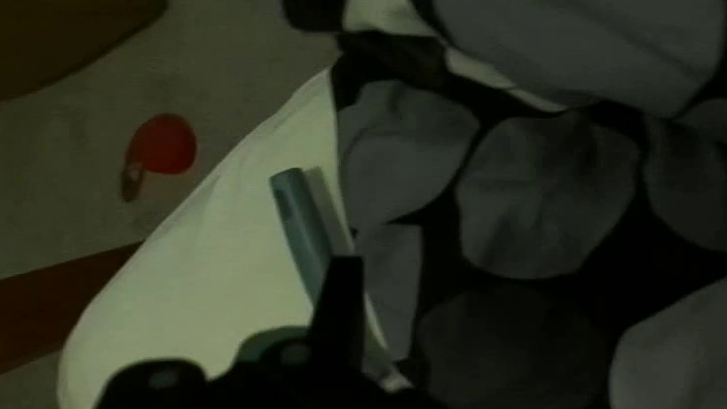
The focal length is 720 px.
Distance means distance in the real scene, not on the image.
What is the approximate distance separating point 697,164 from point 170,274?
0.373m

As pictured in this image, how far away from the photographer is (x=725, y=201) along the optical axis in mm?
291

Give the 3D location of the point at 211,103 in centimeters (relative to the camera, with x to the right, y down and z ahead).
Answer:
(-28.6, -19.1, 140.2)

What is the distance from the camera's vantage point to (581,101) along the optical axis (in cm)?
33.6

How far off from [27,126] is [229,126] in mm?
511

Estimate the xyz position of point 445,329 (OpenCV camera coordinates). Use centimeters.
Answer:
(3.9, 5.9, 33.8)

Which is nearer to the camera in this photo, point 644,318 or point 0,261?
point 644,318

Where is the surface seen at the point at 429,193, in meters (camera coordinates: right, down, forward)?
(0.033, -0.005, 0.359)

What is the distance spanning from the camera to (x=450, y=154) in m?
0.352

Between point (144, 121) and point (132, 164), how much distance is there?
88mm

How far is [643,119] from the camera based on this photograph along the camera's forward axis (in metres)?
0.321

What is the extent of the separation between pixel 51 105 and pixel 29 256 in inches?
13.83

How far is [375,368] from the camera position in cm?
42.9

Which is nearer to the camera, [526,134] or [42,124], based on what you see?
[526,134]

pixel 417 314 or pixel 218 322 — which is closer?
pixel 417 314

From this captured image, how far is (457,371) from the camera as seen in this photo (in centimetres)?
33.9

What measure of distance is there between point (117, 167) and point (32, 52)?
0.941 feet

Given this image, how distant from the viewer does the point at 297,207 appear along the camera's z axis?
1.417 feet

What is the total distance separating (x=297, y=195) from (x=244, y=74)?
97.1cm

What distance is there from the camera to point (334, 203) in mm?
446

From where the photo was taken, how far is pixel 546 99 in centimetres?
35.0

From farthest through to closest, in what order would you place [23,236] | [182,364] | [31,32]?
[23,236] → [31,32] → [182,364]

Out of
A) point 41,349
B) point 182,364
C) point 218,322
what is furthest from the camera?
point 41,349
